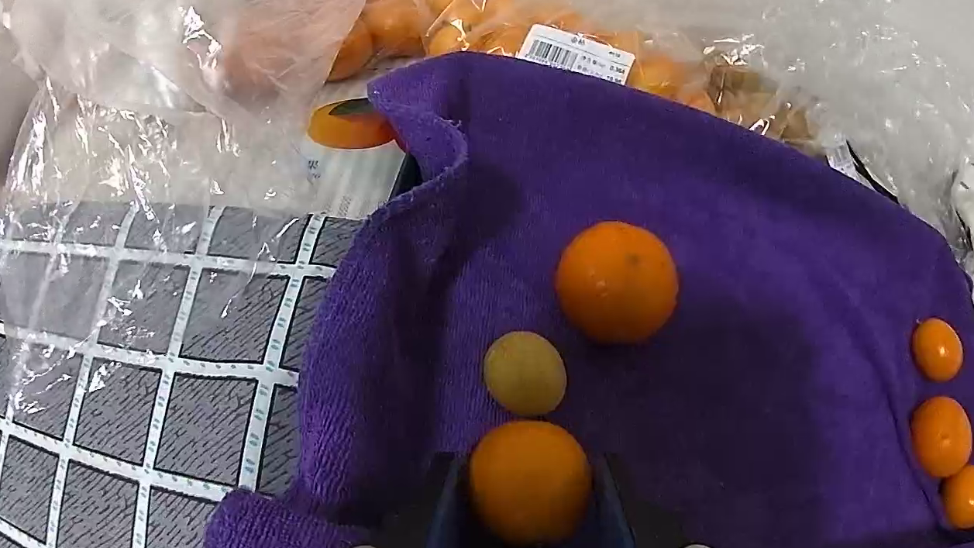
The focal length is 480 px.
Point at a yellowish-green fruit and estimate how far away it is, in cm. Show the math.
Pixel: (523, 373)
Edges: (483, 374), (566, 374)
Apparent span = 566 - 483 = 83 px
Physical span: about 2.4 cm
Depth = focal length * physical span / apparent span = 480 * 2.4 / 83 = 13.9 cm
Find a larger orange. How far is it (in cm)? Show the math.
Pixel: (616, 282)
Edges: (569, 243), (666, 323)
Apparent span = sqrt((666 - 569)^2 + (323 - 243)^2) = 126 px
Physical span: about 4.1 cm
Depth = focal length * physical span / apparent span = 480 * 4.1 / 126 = 15.6 cm
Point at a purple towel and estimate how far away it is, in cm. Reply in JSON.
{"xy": [754, 304], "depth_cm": 19.2}
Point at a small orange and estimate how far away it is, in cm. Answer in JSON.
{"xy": [528, 481], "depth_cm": 10.9}
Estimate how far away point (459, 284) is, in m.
0.160
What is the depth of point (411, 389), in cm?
13.2
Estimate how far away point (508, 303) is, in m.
0.162
